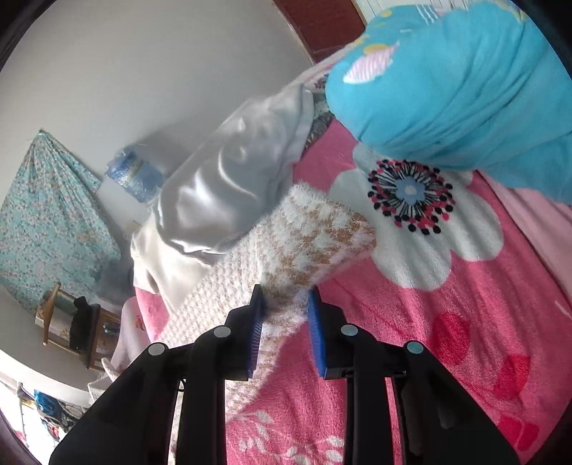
### Estimate the real-world distance between pixel (x=211, y=115) and pixel (x=140, y=180).
0.801 meters

### Is the separation between pixel (x=460, y=274) and the camera under 0.3 meters?
Yes

### So how far away from us is pixel (x=315, y=277) in this picture?
0.127 meters

